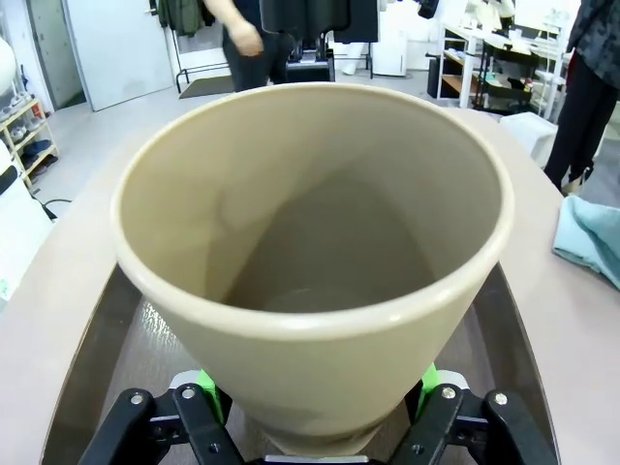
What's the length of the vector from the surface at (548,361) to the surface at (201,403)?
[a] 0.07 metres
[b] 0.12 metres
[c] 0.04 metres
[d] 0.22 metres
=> d
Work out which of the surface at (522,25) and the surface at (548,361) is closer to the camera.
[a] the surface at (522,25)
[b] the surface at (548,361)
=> b
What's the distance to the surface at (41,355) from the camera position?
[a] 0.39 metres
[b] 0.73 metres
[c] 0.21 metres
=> c
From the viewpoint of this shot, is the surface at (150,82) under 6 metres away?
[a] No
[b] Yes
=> b
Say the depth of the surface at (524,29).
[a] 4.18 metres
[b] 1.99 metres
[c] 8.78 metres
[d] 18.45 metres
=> b
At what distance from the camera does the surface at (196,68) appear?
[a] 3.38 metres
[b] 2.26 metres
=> a
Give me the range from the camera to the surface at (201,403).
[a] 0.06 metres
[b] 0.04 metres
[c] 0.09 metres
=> c
